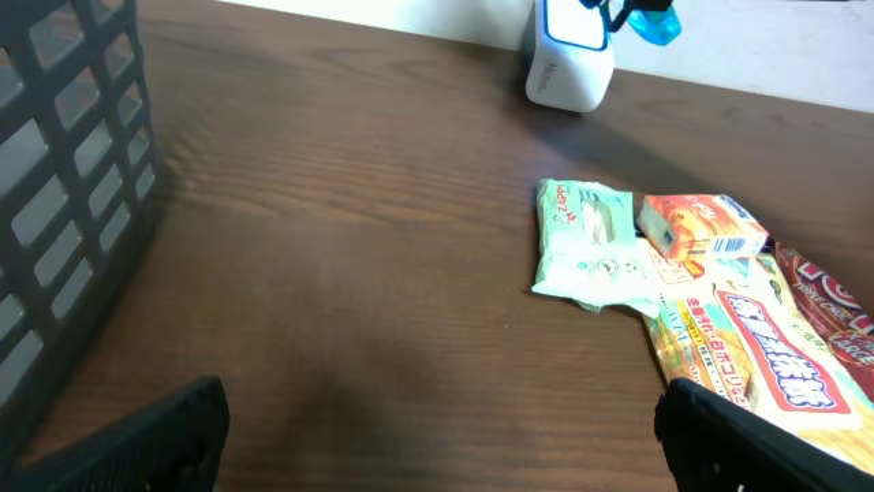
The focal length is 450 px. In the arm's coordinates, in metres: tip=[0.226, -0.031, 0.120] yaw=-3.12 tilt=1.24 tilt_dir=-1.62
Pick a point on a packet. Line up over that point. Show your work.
Packet: at (590, 268)
Where the gripper would land: below the image
Gap right in the image ≈ 0.124 m
Gap up in the image ≈ 0.153 m
Image right, in the arm's axes = (cos(yaw), sin(yaw)) = (cos(-3.12), sin(-3.12)) = (-1.000, -0.022)
Image up, in the arm's axes = (-sin(yaw), cos(yaw)) = (0.022, -1.000)
Move = gap right × image right + gap up × image up = 0.124 × (-1.000, -0.022) + 0.153 × (0.022, -1.000) = (-0.121, -0.156) m
New position = tip + move = (0.226, -0.031) + (-0.121, -0.156) = (0.105, -0.187) m
Distance to move = √((-0.121)² + (-0.156)²) = 0.197 m
Lined up before moving (within 0.02 m)? 0.197 ≥ 0.02, so no
